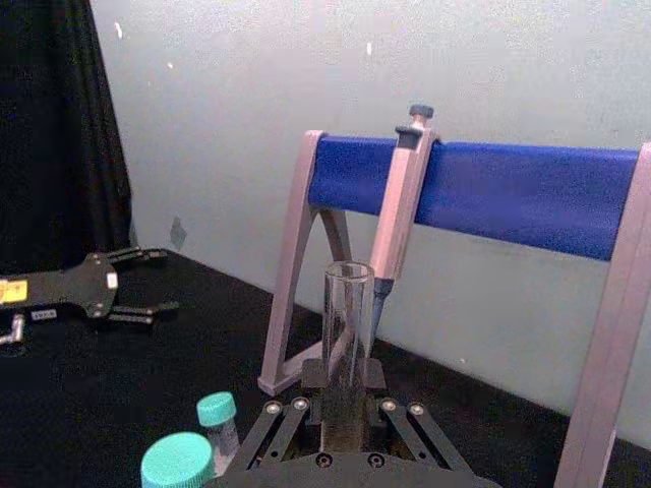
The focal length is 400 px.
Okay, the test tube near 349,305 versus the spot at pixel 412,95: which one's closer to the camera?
test tube near 349,305
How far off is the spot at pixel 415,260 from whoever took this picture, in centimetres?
47.9
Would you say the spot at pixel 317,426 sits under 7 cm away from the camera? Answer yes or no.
No
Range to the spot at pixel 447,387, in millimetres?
439
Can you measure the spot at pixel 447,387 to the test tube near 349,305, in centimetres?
36.4
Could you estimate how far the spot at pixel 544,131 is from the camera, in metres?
0.360
